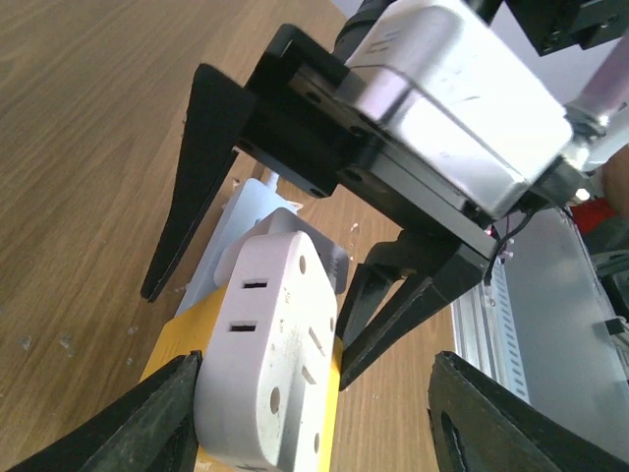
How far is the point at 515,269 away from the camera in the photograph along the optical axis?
1.841 ft

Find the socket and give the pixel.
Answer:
(177, 339)

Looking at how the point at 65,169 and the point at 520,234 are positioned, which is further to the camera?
the point at 520,234

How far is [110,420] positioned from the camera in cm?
6.4

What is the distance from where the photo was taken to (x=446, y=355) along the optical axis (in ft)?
0.29

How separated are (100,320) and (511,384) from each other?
405 mm

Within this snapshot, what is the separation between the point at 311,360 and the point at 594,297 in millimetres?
870

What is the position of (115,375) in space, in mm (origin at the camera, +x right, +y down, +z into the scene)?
(-93, 64, 180)

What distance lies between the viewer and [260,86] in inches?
5.38

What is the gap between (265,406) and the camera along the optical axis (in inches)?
3.59

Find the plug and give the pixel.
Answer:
[275, 354]

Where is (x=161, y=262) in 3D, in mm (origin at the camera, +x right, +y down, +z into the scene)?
(-50, 7, 127)

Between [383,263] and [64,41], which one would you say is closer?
[383,263]

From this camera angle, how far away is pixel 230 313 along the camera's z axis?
105 millimetres

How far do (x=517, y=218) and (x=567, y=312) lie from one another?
174 mm

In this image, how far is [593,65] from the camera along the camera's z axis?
64.4 cm

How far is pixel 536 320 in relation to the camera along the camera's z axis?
53.1 centimetres

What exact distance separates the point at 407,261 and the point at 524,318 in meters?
0.43

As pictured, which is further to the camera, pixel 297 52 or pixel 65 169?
pixel 65 169
